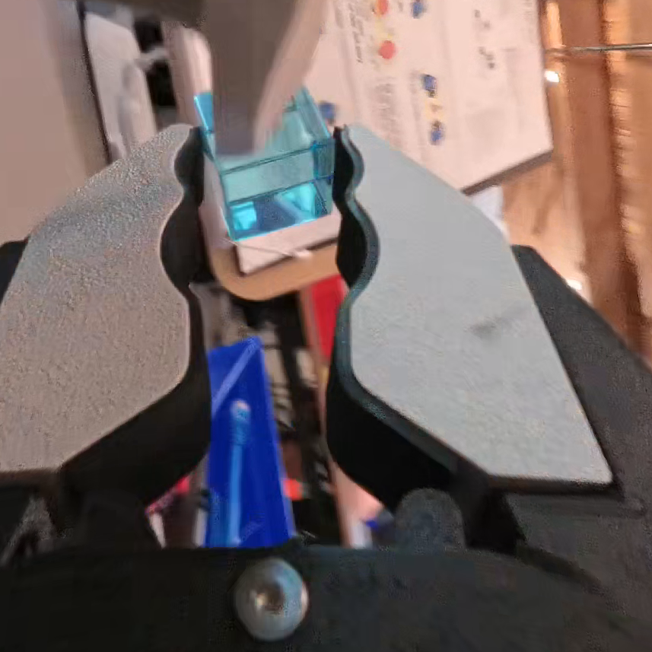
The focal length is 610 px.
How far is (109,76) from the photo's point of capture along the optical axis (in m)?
0.543

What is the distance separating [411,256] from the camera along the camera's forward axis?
93mm

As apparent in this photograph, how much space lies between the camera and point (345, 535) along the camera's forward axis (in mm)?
2305

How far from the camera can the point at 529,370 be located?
8.0cm

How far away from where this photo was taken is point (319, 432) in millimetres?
2254
